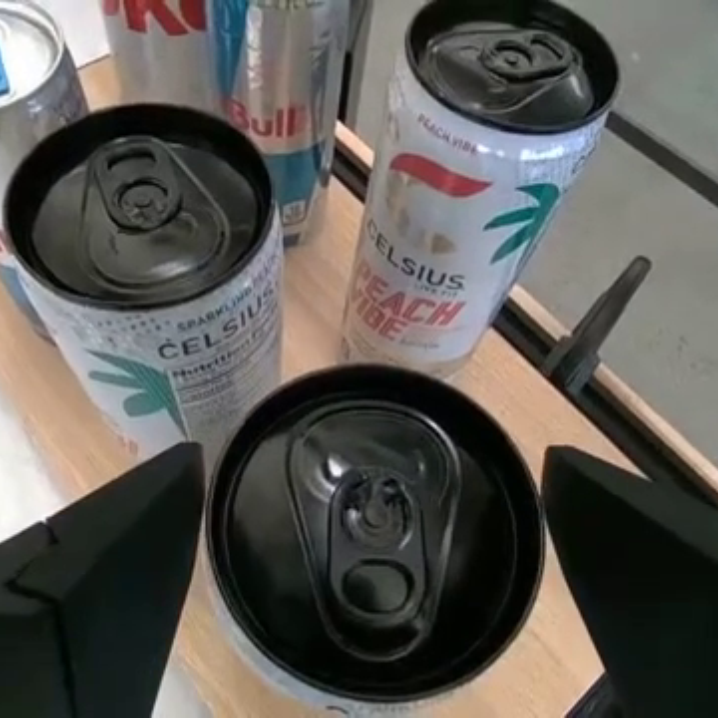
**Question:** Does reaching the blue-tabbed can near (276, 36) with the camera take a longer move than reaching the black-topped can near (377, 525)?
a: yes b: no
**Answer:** a

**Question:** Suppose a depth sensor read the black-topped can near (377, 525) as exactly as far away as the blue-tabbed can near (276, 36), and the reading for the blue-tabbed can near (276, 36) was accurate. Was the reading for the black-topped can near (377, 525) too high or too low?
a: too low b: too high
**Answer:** b

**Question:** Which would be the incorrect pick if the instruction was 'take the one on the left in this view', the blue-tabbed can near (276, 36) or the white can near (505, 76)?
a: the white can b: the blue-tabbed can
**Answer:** a

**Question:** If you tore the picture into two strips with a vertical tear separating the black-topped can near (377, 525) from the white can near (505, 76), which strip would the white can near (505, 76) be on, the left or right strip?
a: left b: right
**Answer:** b

